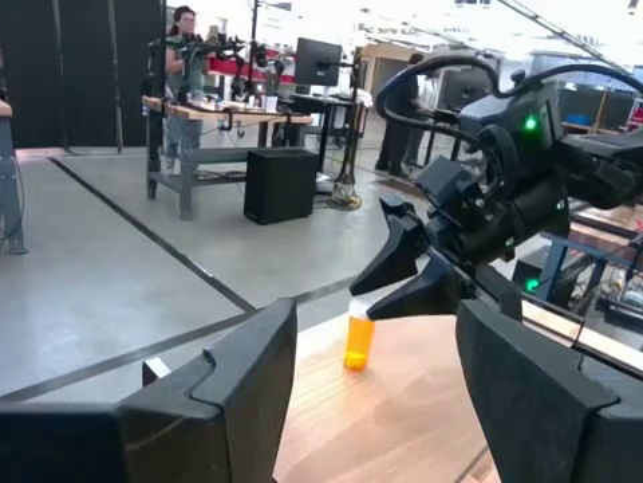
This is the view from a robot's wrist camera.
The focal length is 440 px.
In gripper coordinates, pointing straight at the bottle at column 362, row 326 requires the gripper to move down.
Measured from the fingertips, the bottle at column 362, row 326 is 10.5 inches away.
